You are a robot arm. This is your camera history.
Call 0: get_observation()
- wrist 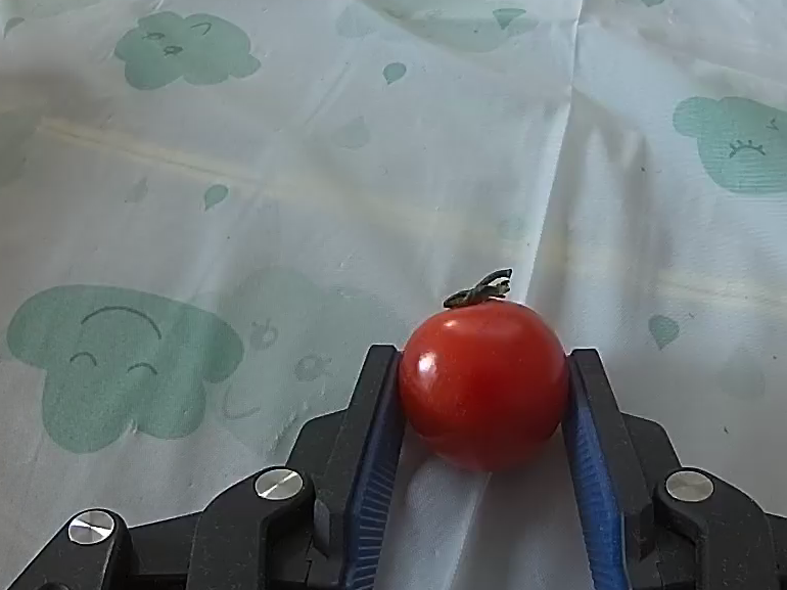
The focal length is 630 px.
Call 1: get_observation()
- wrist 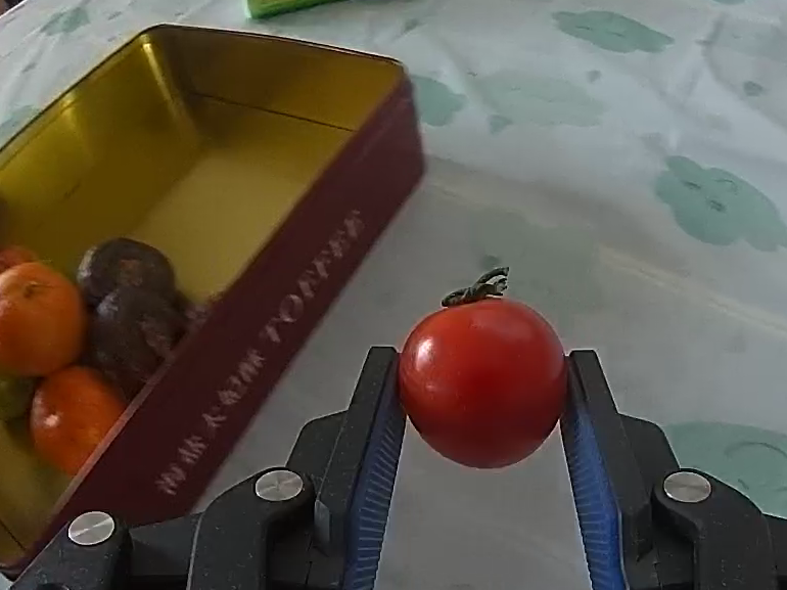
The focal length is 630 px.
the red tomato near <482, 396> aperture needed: 0.03 m.
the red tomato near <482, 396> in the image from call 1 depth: 0.10 m.
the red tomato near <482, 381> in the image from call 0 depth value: 0.10 m.
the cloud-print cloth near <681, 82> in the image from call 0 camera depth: 0.19 m.
